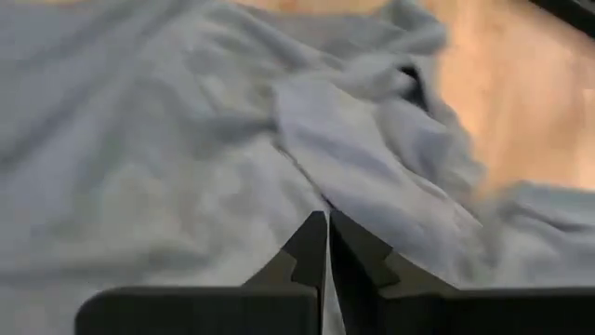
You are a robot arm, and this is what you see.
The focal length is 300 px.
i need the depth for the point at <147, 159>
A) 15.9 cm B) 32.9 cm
A) 15.9 cm
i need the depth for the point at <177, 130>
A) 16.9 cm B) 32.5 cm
A) 16.9 cm
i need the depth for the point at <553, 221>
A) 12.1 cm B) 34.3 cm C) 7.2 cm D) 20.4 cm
D) 20.4 cm
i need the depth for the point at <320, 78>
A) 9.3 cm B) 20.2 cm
B) 20.2 cm
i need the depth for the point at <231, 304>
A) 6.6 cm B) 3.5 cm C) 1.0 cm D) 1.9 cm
B) 3.5 cm
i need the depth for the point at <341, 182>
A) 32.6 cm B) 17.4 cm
B) 17.4 cm
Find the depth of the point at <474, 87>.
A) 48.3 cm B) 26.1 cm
B) 26.1 cm
